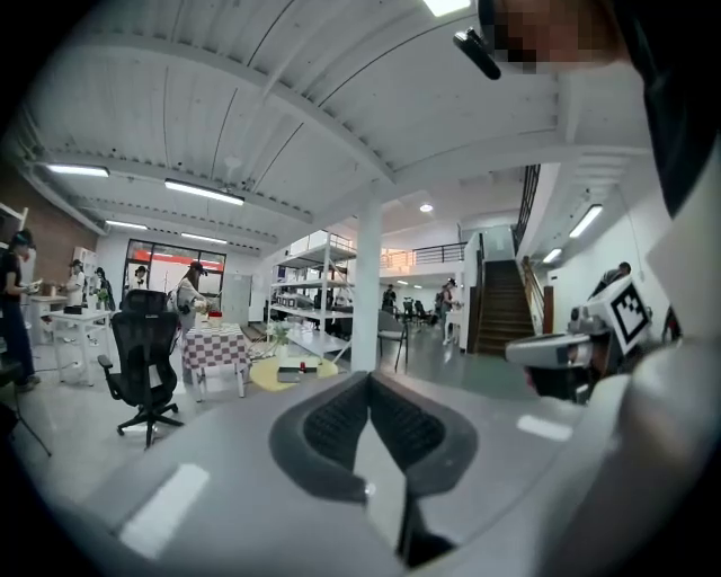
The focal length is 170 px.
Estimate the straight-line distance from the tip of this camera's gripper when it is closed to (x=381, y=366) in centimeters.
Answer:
253.3

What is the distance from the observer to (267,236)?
4.30 meters

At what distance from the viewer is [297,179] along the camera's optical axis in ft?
7.06

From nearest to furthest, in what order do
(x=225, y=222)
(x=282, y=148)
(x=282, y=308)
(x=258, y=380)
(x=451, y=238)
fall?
(x=258, y=380) → (x=282, y=148) → (x=282, y=308) → (x=225, y=222) → (x=451, y=238)

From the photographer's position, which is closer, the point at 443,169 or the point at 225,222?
the point at 443,169

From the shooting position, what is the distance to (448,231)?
7048 millimetres

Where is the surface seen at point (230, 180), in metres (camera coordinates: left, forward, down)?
(2.028, 1.946, -1.633)

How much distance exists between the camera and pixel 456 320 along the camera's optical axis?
348.7 cm

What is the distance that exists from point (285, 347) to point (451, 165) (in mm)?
2392

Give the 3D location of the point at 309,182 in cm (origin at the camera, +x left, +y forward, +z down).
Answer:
(80.2, 222.4, -157.0)

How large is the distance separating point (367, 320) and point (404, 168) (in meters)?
1.99

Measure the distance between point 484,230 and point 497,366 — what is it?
684.3cm

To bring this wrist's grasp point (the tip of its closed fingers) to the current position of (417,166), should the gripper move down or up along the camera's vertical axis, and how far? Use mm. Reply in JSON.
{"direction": "up", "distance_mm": 1523}

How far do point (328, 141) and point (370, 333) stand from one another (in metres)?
2.30

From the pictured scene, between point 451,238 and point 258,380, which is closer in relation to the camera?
point 258,380

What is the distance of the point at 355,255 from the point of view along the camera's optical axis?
7.728 ft

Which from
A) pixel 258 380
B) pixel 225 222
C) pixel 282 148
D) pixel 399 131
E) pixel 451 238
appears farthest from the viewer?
pixel 451 238

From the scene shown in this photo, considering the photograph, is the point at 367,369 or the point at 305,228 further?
the point at 305,228

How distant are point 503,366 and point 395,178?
125.65 inches

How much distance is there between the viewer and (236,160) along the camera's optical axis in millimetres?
1320

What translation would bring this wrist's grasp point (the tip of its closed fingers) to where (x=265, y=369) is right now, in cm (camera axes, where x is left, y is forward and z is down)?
(67.3, 88.8, 50.2)

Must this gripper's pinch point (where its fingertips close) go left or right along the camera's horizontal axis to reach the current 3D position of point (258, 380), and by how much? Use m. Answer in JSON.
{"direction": "left", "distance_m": 0.627}

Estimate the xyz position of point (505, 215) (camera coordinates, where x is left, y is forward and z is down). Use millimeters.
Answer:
(-6175, 5801, -3131)

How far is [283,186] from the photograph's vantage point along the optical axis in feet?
7.50

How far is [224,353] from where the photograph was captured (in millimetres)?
1452

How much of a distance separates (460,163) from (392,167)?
32.49 inches

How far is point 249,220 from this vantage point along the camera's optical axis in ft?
11.01
